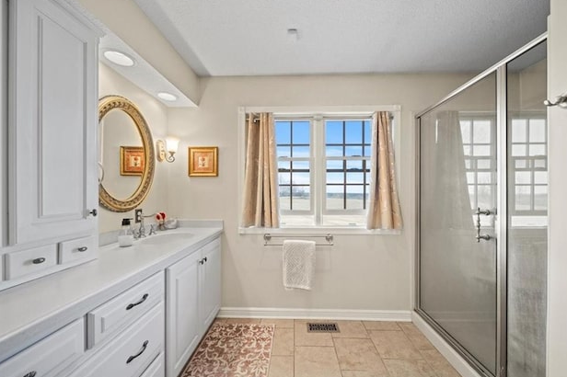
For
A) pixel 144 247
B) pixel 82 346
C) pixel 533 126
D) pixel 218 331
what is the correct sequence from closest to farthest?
pixel 82 346 < pixel 533 126 < pixel 144 247 < pixel 218 331

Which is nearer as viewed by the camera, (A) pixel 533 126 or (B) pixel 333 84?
(A) pixel 533 126

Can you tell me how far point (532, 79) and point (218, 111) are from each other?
95.0 inches

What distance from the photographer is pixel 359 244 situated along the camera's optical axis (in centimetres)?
260

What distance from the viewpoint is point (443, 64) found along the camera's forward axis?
240 centimetres

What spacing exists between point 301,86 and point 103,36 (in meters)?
1.70

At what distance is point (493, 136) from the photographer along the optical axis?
5.20 ft

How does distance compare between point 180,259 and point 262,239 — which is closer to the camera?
point 180,259

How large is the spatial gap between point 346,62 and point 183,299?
7.75 ft

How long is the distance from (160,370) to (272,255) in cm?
135

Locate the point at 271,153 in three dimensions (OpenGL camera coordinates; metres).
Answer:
(-0.11, 0.35, -2.57)

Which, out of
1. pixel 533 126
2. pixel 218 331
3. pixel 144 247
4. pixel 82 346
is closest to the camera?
pixel 82 346

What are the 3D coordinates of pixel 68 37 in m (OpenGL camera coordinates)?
(-1.01, 0.71, -1.23)

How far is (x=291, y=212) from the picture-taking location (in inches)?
110

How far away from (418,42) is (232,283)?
2.74m

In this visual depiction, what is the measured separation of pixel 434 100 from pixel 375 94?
59 cm

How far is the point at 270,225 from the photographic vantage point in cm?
257

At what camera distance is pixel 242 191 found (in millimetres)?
2667

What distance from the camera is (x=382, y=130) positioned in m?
2.54

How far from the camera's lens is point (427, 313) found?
2351 mm

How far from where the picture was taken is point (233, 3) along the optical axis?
1.63m

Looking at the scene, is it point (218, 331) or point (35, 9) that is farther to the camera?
point (218, 331)

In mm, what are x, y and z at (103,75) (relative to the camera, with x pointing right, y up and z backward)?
(-1220, 765, -1770)
